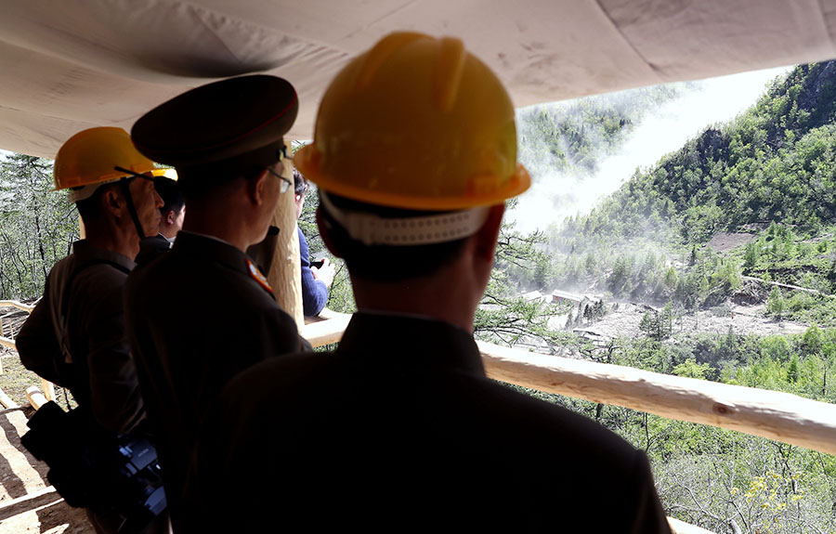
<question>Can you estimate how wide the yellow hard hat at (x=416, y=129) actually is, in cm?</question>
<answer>21.2 centimeters or so.</answer>
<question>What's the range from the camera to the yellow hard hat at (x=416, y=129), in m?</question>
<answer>Estimated at 0.768 meters.</answer>
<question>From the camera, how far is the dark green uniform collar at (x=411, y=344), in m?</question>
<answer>Around 0.756 meters.</answer>
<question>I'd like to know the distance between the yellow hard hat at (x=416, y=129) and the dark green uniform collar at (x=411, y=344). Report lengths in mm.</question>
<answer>It comes to 225 millimeters.</answer>
